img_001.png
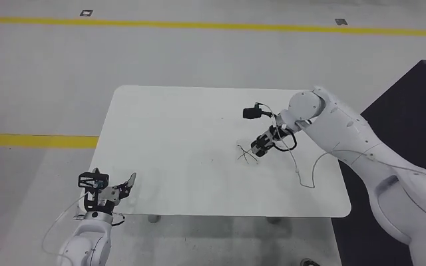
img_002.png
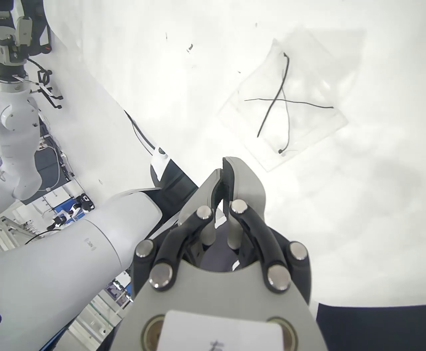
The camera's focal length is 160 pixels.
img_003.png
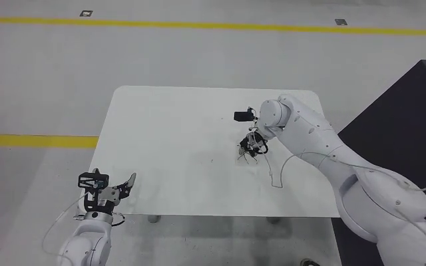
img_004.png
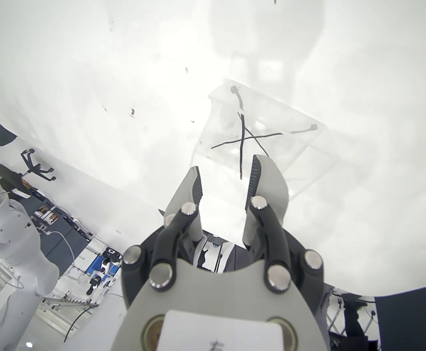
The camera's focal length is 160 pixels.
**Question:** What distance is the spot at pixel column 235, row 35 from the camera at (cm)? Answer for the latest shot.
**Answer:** Relative to the camera, the spot at pixel column 235, row 35 sits at a depth of 10.7 cm.

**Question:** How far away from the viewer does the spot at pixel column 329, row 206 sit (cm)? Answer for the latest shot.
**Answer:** Looking through the camera, the spot at pixel column 329, row 206 is about 17.2 cm away.

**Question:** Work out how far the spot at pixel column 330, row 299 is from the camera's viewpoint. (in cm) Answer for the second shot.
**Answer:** The depth of the spot at pixel column 330, row 299 is 28.9 cm.

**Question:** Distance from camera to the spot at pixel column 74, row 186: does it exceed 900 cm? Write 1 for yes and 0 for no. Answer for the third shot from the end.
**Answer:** 0

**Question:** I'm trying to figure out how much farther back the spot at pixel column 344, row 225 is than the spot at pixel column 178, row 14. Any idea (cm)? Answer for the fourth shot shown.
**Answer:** The depth of the spot at pixel column 344, row 225 exceeds that of the spot at pixel column 178, row 14 by 7.3 cm.

